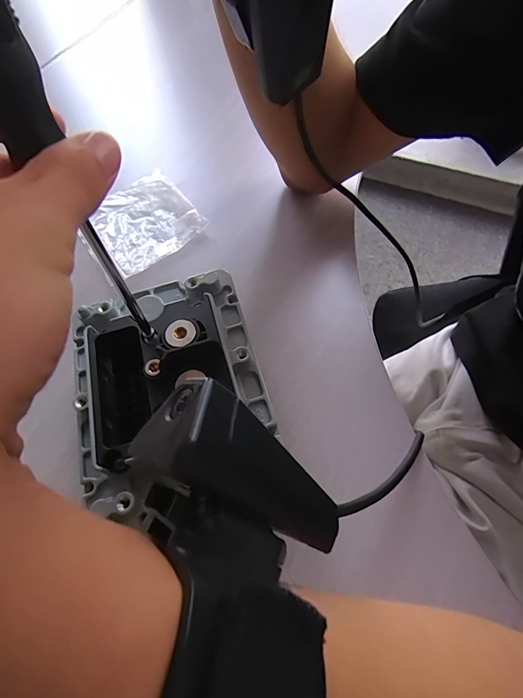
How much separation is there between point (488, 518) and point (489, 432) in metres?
0.080

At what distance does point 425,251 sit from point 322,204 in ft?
3.552

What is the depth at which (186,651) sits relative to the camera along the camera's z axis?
0.069m

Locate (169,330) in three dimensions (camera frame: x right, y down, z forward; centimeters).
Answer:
(-5.4, -1.1, 21.8)

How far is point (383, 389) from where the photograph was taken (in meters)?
0.262

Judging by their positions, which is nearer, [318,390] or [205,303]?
[205,303]

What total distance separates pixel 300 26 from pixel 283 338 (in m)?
0.183

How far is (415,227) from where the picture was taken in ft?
4.301

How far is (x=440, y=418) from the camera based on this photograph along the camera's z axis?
354 millimetres

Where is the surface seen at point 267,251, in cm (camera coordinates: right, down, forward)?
(0.5, -8.7, 33.1)

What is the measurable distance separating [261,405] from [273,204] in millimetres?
221

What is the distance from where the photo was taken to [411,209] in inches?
51.65

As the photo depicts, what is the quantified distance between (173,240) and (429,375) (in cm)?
28.8

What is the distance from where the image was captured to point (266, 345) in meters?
0.286

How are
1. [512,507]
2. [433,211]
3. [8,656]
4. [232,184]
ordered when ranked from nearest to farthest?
1. [8,656]
2. [512,507]
3. [232,184]
4. [433,211]

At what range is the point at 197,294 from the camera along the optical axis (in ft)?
0.848

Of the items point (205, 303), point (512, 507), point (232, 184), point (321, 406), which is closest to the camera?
point (205, 303)

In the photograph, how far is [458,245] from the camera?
1245mm

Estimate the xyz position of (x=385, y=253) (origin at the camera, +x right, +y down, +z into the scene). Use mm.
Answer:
(418, -322, 1256)

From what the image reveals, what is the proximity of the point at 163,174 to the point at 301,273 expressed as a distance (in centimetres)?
18.3

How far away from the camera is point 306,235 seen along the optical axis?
1.100ft

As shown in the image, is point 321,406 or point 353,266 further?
point 353,266

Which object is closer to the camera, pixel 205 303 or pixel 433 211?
pixel 205 303
